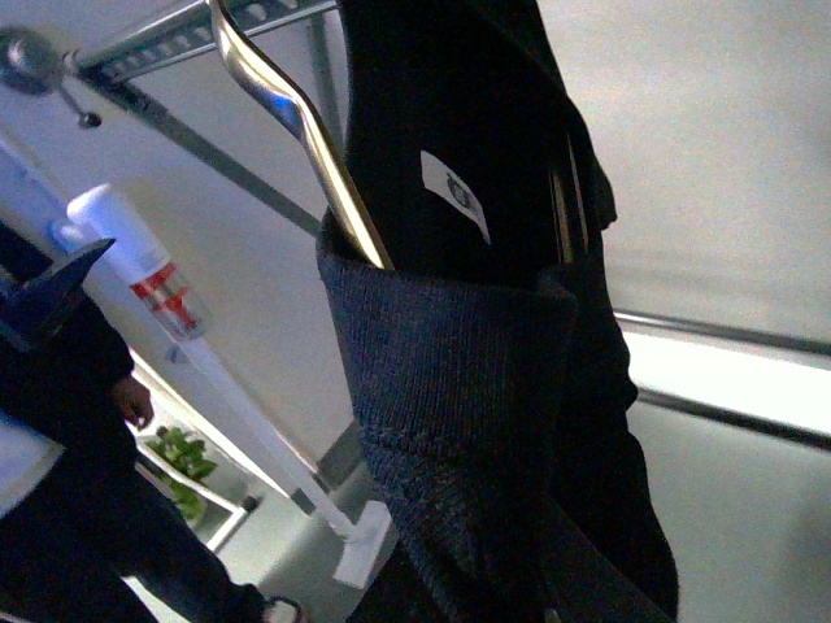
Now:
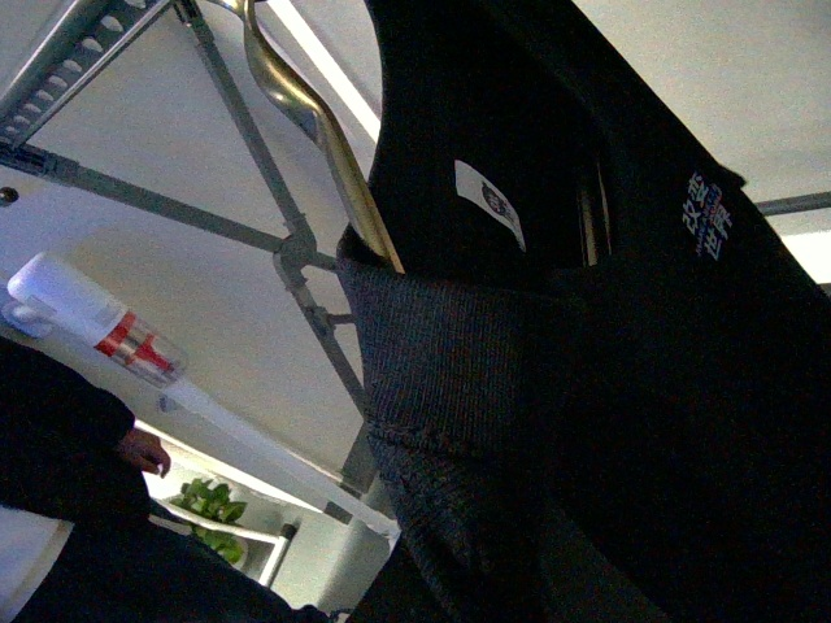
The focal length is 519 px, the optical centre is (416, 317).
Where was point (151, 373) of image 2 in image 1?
[173, 324]
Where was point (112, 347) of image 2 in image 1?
[146, 290]
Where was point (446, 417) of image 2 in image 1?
on the gripper
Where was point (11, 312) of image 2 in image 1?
[59, 228]
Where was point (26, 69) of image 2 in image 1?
[159, 23]
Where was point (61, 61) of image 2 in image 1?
[195, 27]
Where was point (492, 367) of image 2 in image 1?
on the gripper
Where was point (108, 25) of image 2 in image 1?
[253, 10]
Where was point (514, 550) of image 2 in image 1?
on the gripper
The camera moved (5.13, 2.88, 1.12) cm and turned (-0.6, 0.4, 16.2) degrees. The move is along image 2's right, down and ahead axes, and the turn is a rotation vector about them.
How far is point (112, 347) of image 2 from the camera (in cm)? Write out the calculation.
In image 1: (146, 290)
Lens distortion: small
Without the rotation = (146, 290) rotated by (0.6, -0.4, -16.2) degrees = (144, 362)
Disparity in x = 144 - 112 = 32 px
Pixels from centre = 144 - 416 = -272 px
Depth = (focal length × move right - pixels from centre × move ahead) / disparity = (519 × 5.13 - (-272) × 1.12) / 32 = (2662.47 - (-304.64)) / 32 = 2967.11 / 32 = 92.7 cm
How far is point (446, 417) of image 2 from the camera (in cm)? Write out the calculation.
In image 1: it moves with the camera, so can't triangulate
Depth by eye ≈ 6.2 cm
